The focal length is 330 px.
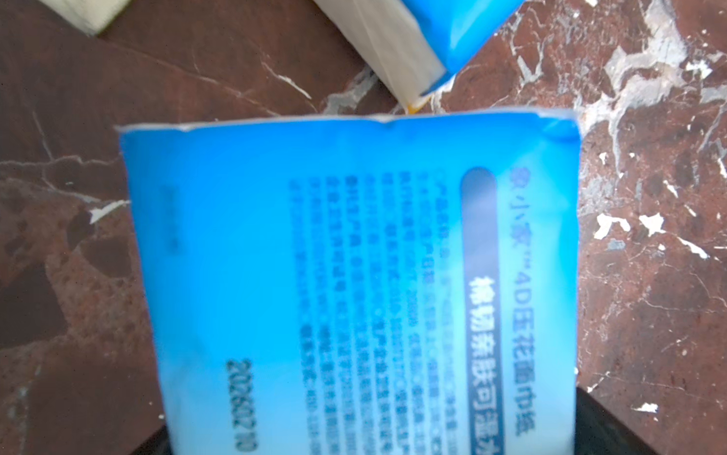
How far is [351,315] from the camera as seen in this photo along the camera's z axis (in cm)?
5.9

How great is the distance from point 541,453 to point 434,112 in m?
0.11

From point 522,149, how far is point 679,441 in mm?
190

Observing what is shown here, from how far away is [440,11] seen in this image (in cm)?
5.9

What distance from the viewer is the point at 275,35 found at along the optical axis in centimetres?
12.3

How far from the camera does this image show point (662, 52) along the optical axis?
12.6 cm

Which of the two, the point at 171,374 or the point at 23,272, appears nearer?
the point at 171,374

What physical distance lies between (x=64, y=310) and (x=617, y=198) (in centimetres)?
22.2

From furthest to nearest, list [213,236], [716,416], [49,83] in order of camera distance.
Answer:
[716,416]
[49,83]
[213,236]

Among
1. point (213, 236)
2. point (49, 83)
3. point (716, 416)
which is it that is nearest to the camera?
point (213, 236)

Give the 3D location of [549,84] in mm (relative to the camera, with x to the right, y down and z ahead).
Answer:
(77, -55, 127)

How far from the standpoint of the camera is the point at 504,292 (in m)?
0.06

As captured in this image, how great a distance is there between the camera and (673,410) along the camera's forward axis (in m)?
0.15

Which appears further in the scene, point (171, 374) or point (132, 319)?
point (132, 319)

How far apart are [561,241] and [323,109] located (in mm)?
96

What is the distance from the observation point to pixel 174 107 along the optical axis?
125mm

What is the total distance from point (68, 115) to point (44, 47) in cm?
2.2

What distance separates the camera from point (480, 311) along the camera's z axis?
0.199 ft

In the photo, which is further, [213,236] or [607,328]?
[607,328]

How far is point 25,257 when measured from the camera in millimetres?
130

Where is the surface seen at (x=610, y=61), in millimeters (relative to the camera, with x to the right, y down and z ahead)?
(104, -65, 126)

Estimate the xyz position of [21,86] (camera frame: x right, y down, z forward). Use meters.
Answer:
(-0.114, -0.045, 0.123)

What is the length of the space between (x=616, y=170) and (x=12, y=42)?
0.23 m
